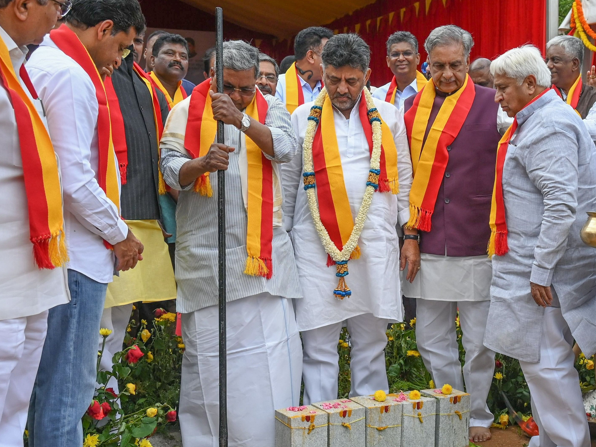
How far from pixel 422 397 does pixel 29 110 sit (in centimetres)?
239

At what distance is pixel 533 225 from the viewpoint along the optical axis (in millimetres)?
3418

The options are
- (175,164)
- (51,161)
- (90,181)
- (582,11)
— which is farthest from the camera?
(582,11)

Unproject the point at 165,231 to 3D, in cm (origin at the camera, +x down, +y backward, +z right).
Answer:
(5, -394, -75)

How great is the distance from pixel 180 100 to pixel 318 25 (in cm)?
753

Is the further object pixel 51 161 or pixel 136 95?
pixel 136 95

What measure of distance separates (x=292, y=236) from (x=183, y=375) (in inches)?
36.7

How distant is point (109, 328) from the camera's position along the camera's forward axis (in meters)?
3.68

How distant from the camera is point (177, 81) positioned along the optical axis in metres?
5.46

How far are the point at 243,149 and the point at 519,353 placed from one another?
1.66m

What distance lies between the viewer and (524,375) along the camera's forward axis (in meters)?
3.61

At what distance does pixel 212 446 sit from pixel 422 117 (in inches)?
83.7

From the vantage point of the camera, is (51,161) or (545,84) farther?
(545,84)

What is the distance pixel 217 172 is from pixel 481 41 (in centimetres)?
639

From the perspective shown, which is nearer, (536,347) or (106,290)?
(106,290)

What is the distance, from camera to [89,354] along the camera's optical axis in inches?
100

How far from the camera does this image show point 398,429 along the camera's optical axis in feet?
11.3

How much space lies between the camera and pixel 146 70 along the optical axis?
25.5ft

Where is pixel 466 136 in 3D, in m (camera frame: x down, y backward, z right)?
(-0.48, -3.94, 0.93)

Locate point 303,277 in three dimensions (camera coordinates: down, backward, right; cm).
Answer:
(28, -375, 3)

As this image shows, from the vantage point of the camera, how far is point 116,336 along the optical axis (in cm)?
382

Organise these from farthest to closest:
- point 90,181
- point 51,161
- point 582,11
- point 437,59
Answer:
point 582,11 → point 437,59 → point 90,181 → point 51,161

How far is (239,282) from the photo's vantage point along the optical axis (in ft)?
11.2
